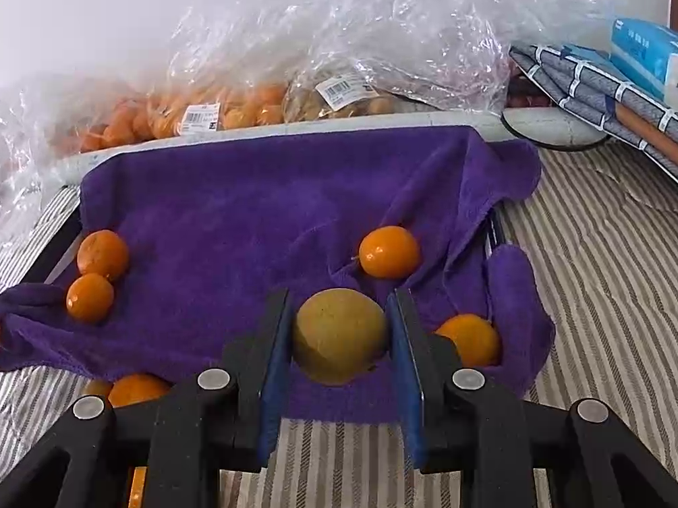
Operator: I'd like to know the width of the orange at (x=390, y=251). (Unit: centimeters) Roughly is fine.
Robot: 4 centimeters
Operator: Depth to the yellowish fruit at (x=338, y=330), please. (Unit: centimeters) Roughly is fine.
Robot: 10 centimeters
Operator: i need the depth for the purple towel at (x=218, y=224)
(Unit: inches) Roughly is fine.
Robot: 12 inches
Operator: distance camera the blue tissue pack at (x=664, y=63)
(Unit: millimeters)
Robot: 267 millimeters
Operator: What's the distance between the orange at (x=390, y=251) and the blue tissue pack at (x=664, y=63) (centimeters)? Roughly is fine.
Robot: 30 centimeters
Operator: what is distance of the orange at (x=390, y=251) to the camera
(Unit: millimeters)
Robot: 228 millimeters
